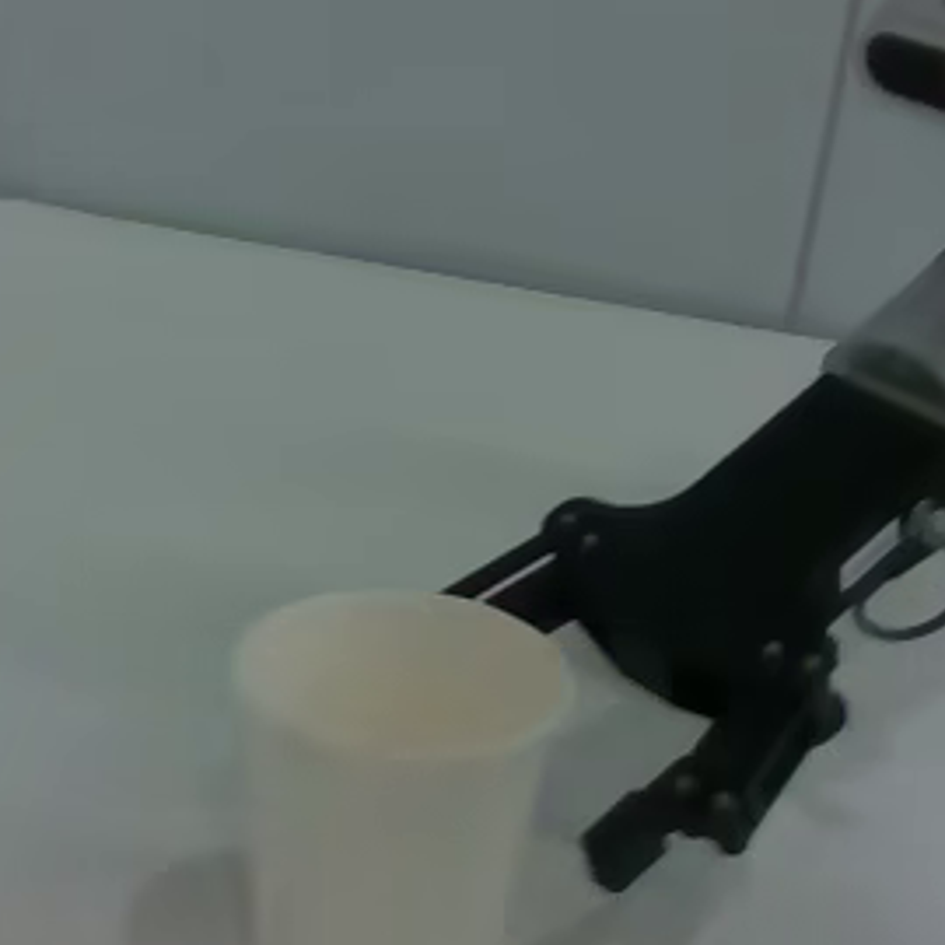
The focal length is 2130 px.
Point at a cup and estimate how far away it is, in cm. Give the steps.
Position in the image: (400, 712)
Opposite edges: (250, 817), (530, 817)
Span in the image = 530 - 250 = 280 px
Actual span ~ 6.0 cm
Depth = focal length * actual span / span in the image = 2130 * 6.0 / 280 = 45.6 cm
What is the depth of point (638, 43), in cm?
88.3
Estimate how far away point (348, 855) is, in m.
0.446
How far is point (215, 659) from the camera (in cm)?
62.3
